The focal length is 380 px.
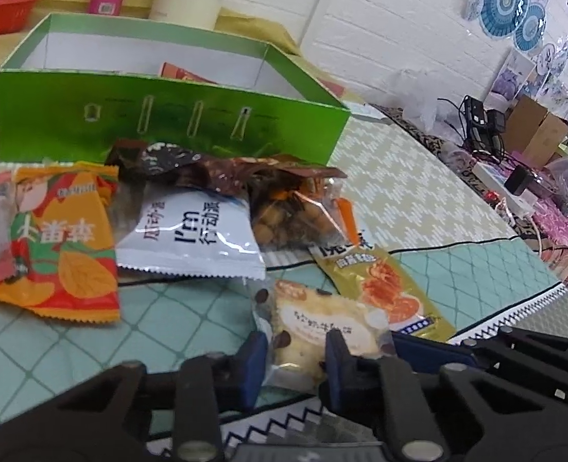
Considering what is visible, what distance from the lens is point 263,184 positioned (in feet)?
0.754

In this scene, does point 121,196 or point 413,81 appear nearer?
point 121,196

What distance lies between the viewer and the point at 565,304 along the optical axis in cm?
34.4

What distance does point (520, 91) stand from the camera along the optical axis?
4.457ft

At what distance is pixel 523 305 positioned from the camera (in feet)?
1.011

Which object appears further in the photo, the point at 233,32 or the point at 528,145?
the point at 528,145

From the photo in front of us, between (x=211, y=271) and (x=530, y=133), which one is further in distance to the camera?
(x=530, y=133)

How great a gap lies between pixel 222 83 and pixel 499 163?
947mm

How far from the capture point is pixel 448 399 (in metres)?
0.079

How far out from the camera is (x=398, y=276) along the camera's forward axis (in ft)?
0.862

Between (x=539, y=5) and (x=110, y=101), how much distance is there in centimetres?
159.7

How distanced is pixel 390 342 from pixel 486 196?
0.666 metres

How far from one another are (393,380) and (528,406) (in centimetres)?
3.4

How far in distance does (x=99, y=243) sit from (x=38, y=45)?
27.4 centimetres

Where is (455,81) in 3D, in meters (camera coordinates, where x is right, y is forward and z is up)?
(0.591, 1.175, 0.531)

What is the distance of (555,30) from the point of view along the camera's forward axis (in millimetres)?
1184

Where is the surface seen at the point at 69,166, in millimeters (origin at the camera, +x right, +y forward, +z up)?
(-126, 198, 38)

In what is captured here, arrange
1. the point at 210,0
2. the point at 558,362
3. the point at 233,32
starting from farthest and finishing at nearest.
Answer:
the point at 233,32, the point at 210,0, the point at 558,362

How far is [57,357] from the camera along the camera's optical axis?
0.142 metres

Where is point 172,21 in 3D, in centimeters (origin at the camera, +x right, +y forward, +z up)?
(-20.8, 60.1, 37.8)

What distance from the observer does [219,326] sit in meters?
0.189

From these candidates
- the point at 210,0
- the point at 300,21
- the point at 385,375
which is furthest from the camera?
the point at 300,21

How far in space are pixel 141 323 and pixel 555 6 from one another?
5.867ft
